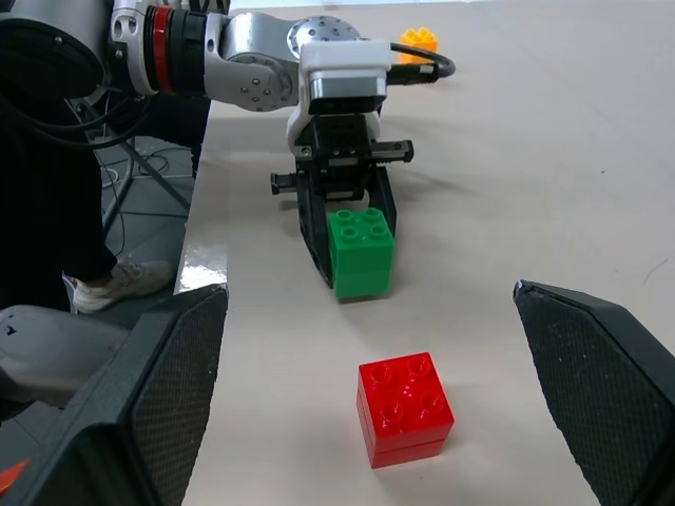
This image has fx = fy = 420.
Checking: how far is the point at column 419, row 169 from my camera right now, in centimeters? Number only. 33.0
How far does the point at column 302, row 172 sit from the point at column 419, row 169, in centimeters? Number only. 11.0
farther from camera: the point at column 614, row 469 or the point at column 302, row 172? point at column 302, row 172
